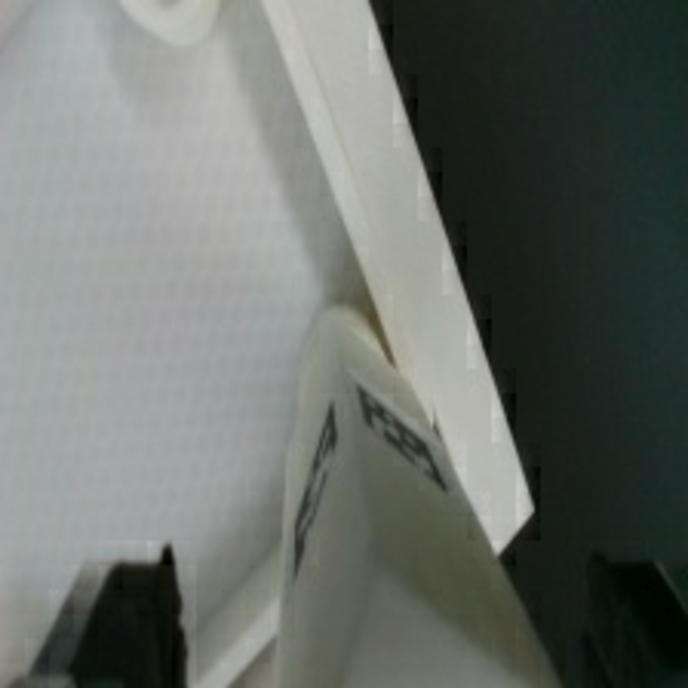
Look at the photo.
Operator: the depth at the spot at pixel (363,327)?
Options: 67.3 cm | 17.6 cm | 34.4 cm
Robot: 17.6 cm
Operator: What is the depth value of the spot at pixel (90,299)?
Options: 38.3 cm | 26.2 cm | 56.0 cm | 18.0 cm
Robot: 18.0 cm
Operator: Depth of the spot at pixel (578,317) from the viewer?
Options: 44.7 cm | 19.9 cm | 29.8 cm | 67.1 cm
Robot: 19.9 cm
